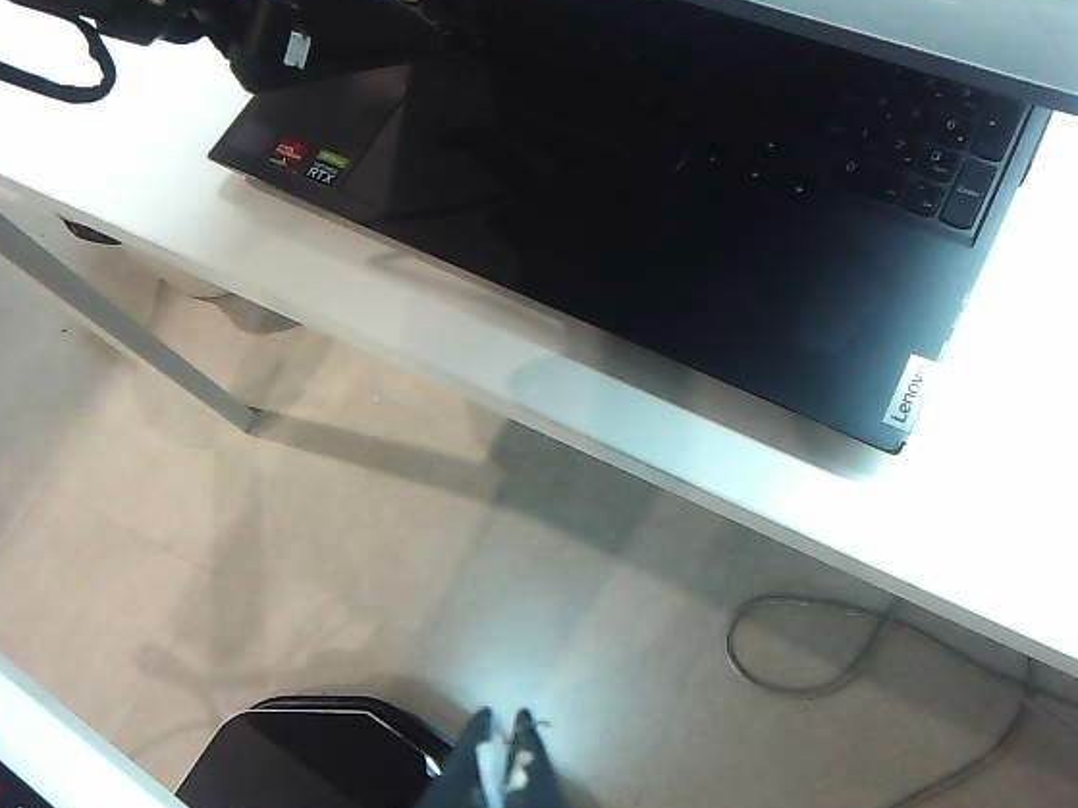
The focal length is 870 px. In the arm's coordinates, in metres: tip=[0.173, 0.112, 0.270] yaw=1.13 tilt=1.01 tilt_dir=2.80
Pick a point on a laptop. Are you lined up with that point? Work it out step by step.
Laptop: pixel (737, 137)
Where the gripper would land if lowered straight down: (714, 795)
Error right in the image: about 0.041 m
Error up in the image: about 0.266 m
Image right, in the arm's axes = (cos(yaw), sin(yaw)) = (cos(1.13), sin(1.13)) = (0.427, 0.904)
Image up, in the arm's axes = (-sin(yaw), cos(yaw)) = (-0.904, 0.427)
Move = error right * image right + error up * image up = 0.041 * (0.427, 0.904) + 0.266 * (-0.904, 0.427) = (-0.223, 0.151) m
Target = tip + move = (0.173, 0.112) + (-0.223, 0.151) = (-0.050, 0.263) m
Distance to move = sqrt((-0.223)^2 + 0.151^2) = 0.269 m
Lined up (within 0.02 m)? 0.269 >= 0.02, so no
